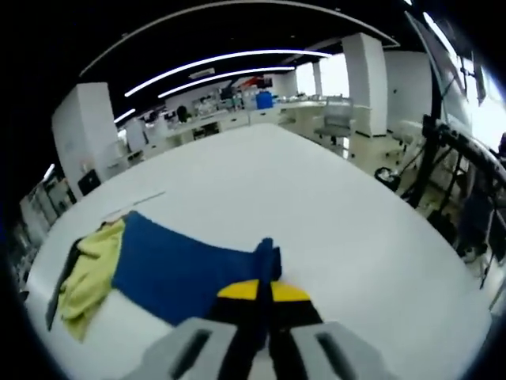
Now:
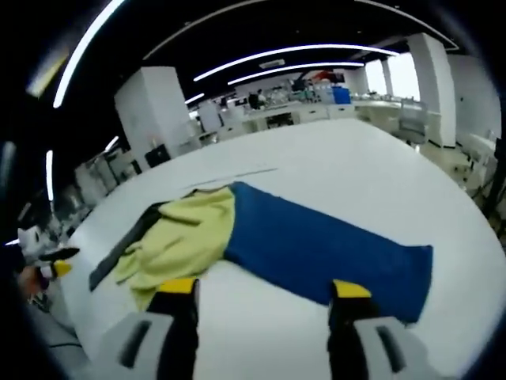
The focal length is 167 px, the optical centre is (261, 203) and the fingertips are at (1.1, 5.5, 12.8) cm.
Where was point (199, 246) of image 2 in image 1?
[96, 279]
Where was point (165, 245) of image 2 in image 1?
[77, 281]
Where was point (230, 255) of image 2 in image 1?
[116, 285]
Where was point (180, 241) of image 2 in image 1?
[87, 276]
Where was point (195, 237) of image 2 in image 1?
[95, 271]
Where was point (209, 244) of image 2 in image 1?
[102, 277]
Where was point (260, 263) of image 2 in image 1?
[134, 290]
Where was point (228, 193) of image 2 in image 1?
[122, 225]
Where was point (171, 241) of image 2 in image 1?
[80, 277]
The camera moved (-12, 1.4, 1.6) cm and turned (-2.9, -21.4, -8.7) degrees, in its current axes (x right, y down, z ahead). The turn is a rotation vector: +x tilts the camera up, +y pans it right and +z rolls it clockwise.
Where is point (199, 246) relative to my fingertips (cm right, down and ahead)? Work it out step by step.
Same point in image 1: (96, 279)
Lens distortion: too large to triangulate
Depth by eye ≈ 22.4 cm
Right of the camera ≈ -8.9 cm
Down from the camera ≈ 6.2 cm
Offset = (right, down, depth) - fingertips = (-8.9, 6.2, 22.4) - (1.1, 5.5, 12.8) = (-10.0, 0.7, 9.6) cm
Between the fingers? no
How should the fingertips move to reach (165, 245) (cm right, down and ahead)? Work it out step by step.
Same point in image 1: (77, 281)
Lens distortion: too large to triangulate
Depth by eye ≈ 22.1 cm
Right of the camera ≈ -14.7 cm
Down from the camera ≈ 6.5 cm
Offset = (right, down, depth) - fingertips = (-14.7, 6.5, 22.1) - (1.1, 5.5, 12.8) = (-15.8, 1.0, 9.3) cm
Between the fingers? no
